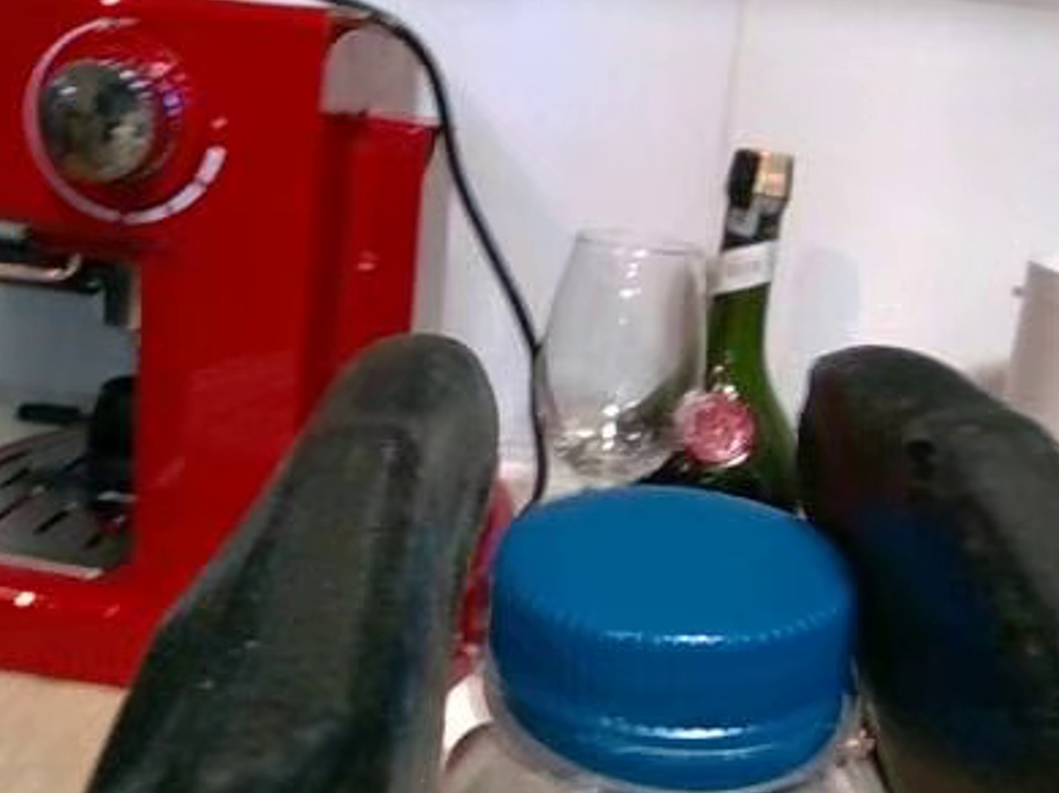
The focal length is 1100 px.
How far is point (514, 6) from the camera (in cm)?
60.8
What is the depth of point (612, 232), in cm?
62.3
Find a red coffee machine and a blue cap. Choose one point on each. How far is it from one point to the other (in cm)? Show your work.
Red coffee machine: pixel (207, 161), depth: about 41.3 cm
Blue cap: pixel (672, 636), depth: about 7.5 cm
Difference in the image plane: about 15.5 cm
Depth difference = 41.3 - 7.5 = 33.8 cm
Distance = sqrt(difference in the image plane^2 + depth difference^2) = sqrt(15.5^2 + 33.8^2) = 37.2 cm
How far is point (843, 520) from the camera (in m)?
0.087
